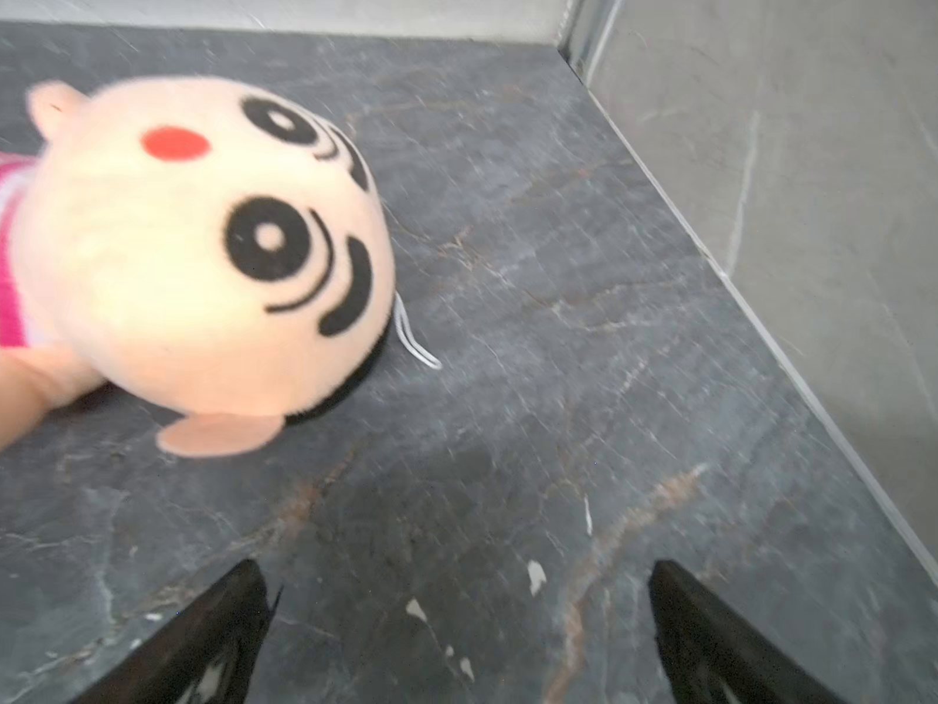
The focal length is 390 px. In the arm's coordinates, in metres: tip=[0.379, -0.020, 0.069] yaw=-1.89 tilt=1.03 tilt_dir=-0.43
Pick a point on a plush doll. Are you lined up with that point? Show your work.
Plush doll: pixel (166, 244)
Spot straight below the gripper: (440, 591)
Error right in the picture: about -0.080 m
Error up in the picture: about 0.064 m
Picture right, in the arm's axes = (cos(yaw), sin(yaw)) = (cos(-1.89), sin(-1.89)) = (-0.314, -0.949)
Picture up, in the arm's axes = (-sin(yaw), cos(yaw)) = (0.949, -0.314)
Move = error right * picture right + error up * picture up = -0.080 * (-0.314, -0.949) + 0.064 * (0.949, -0.314) = (0.086, 0.056) m
Goal = tip + move = (0.379, -0.020) + (0.086, 0.056) = (0.465, 0.036) m
Distance to move = sqrt(0.086^2 + 0.056^2) = 0.103 m
Lined up (within 0.02 m)? 0.103 >= 0.02, so no
